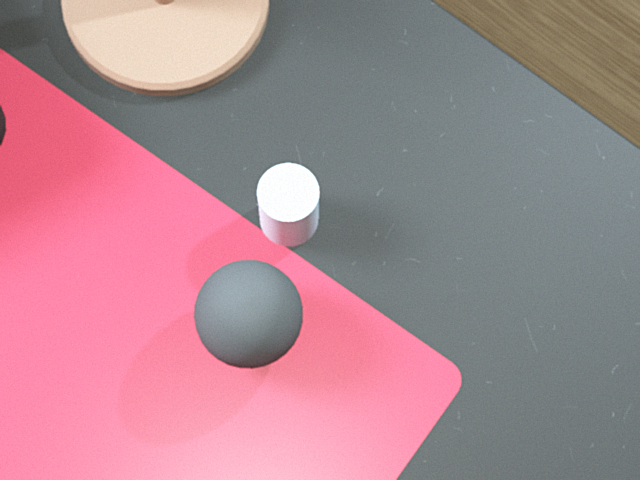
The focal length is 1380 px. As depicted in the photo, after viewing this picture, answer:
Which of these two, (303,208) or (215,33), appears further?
(215,33)

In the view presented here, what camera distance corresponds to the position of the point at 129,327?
2.426 ft

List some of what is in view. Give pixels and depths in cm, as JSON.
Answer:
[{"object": "ball", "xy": [248, 314], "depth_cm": 68.4}]

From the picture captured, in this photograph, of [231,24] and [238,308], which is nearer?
[238,308]

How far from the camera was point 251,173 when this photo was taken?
0.768m

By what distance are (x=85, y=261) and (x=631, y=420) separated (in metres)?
0.305

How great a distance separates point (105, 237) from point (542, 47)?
1.126m

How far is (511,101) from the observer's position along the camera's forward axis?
78.2 centimetres

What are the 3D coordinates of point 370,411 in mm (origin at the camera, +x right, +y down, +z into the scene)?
(27, 91, 726)

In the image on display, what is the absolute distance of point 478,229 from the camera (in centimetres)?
75.9

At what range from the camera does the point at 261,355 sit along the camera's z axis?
69.4 cm

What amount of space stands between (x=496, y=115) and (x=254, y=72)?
140 mm

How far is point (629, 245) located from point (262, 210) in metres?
0.204

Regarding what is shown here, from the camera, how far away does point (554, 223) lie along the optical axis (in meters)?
0.760

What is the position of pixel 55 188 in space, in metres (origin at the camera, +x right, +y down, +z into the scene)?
(-0.147, -0.029, 0.764)

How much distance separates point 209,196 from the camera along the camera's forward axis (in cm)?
76.3

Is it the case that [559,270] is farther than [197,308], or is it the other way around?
[559,270]

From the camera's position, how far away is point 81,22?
780 mm
